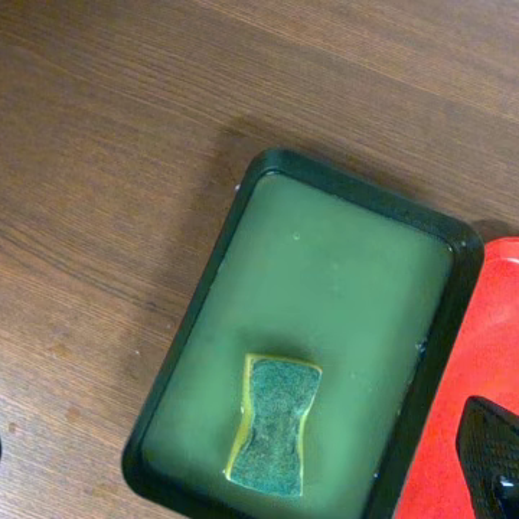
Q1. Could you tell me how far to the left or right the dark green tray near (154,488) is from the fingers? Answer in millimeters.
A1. Just about 55 millimeters to the left.

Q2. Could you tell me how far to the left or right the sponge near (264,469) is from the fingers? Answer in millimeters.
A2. Just about 24 millimeters to the right.

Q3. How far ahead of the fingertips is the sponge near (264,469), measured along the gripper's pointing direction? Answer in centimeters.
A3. The sponge near (264,469): 16.0 centimeters.

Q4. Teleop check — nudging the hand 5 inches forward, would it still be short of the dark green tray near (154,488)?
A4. Yes

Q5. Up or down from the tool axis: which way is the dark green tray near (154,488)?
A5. The gripper should go down.

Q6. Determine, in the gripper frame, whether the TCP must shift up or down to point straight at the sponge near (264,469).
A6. Move the gripper down.

